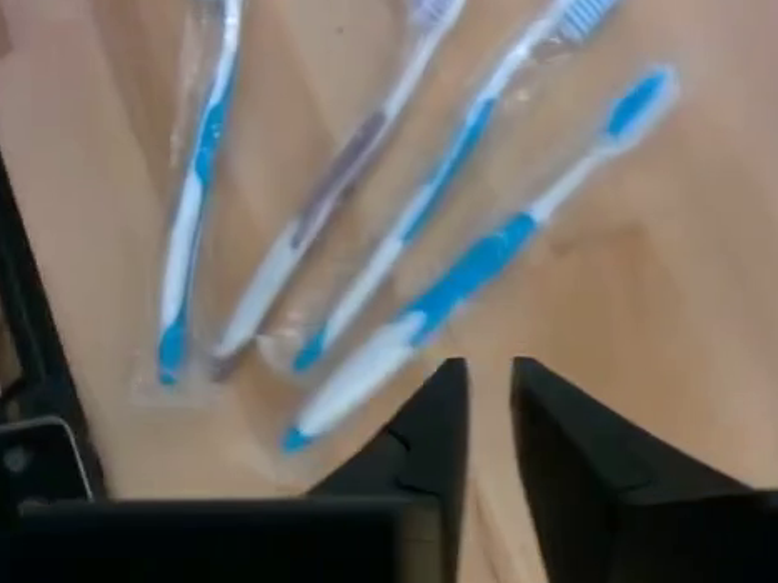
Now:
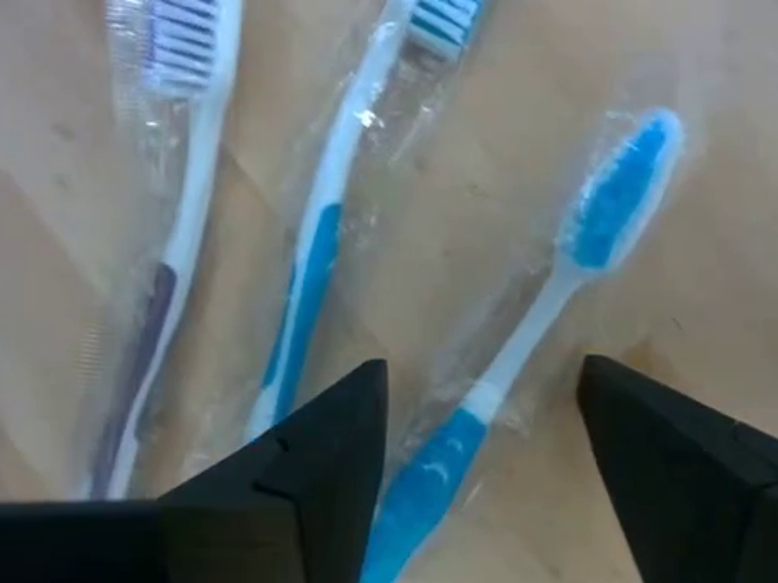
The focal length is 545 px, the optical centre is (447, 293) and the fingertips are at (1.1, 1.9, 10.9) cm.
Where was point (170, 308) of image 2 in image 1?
[378, 133]
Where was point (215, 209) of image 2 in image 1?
[418, 91]
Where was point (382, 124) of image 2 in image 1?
[533, 61]
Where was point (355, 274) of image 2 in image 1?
[489, 144]
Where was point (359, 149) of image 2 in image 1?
[518, 71]
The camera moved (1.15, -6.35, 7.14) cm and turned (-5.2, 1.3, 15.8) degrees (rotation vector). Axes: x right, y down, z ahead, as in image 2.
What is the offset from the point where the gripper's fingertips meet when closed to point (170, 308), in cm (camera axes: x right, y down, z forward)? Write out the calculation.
Same point in image 1: (378, 133)
Lens distortion: small
Without the rotation = (378, 133) rotated by (5.2, -1.3, -15.8) degrees = (314, 105)
Shift in y = 105 - 308 = -203 px
Pixels from centre = 105 - 293 = -188 px
Depth = (focal length * move down - pixels from centre * move ahead) / shift = (545 * (-6.35) - (-188) * 7.14) / (-203) = (-3460.75 - (-1342.32)) / (-203) = -2118.43 / (-203) = 10.4 cm
Right of the camera = (x - centre x) * depth / focal length = (170 - 447) * 10.4 / 545 = -5.3 cm
Down from the camera = (y - centre y) * depth / focal length = (308 - 293) * 10.4 / 545 = 0.3 cm
Offset = (right, down, depth) - fingertips = (-5.3, 0.3, 10.4) - (1.1, 1.9, 10.9) = (-6.4, -1.6, -0.5) cm
Would closing now pinch that exact spot? no
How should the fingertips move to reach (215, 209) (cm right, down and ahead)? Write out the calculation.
Same point in image 1: (418, 91)
Lens distortion: small
Without the rotation = (418, 91) rotated by (5.2, -1.3, -15.8) degrees = (341, 51)
Shift in y = 51 - 209 = -158 px
Pixels from centre = 51 - 293 = -242 px
Depth = (focal length * move down - pixels from centre * move ahead) / shift = (545 * (-6.35) - (-242) * 7.14) / (-158) = (-3460.75 - (-1727.88)) / (-158) = -1732.87 / (-158) = 11.0 cm
Right of the camera = (x - centre x) * depth / focal length = (215 - 447) * 11.0 / 545 = -4.7 cm
Down from the camera = (y - centre y) * depth / focal length = (209 - 293) * 11.0 / 545 = -1.7 cm
Offset = (right, down, depth) - fingertips = (-4.7, -1.7, 11.0) - (1.1, 1.9, 10.9) = (-5.8, -3.6, 0.1) cm
Would closing now pinch that exact spot? no
